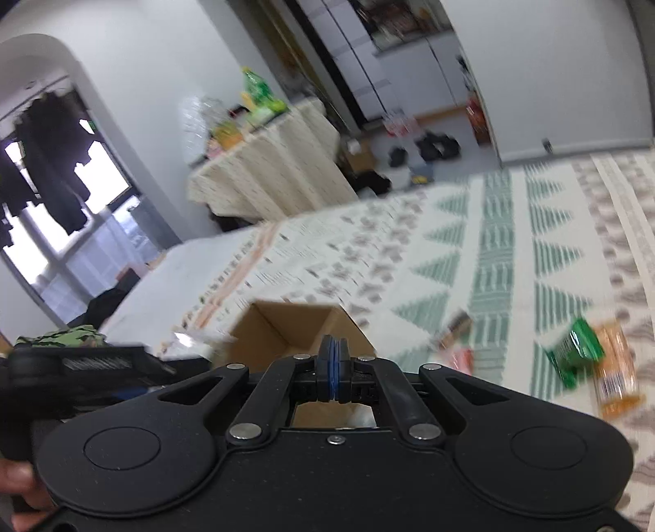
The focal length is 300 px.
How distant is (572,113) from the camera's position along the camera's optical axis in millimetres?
941

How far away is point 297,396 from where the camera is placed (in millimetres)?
91

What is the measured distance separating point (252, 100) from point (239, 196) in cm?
38.5

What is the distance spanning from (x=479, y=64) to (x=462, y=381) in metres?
1.46

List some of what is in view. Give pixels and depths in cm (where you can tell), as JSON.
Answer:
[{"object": "green packet", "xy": [575, 356], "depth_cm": 19.0}, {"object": "orange packet", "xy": [616, 368]}, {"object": "box", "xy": [287, 327], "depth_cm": 38.0}]

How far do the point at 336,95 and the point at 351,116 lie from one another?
0.984 ft

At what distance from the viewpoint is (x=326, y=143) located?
992 millimetres

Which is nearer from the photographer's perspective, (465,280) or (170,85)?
(465,280)

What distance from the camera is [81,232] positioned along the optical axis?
2037 mm

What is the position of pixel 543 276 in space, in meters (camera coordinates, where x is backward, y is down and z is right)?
(-0.300, 0.009, 0.245)

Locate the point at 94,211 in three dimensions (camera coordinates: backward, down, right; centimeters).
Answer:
(-214.0, -53.1, -224.1)

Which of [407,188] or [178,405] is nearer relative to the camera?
[178,405]

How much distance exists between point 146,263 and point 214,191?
2091 mm

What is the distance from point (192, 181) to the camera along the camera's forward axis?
3.331 feet

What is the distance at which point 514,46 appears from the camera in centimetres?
87.2

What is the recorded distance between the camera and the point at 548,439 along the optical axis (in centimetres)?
4.4

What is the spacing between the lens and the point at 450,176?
4.998 feet

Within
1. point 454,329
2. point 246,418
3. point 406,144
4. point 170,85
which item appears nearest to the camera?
point 246,418
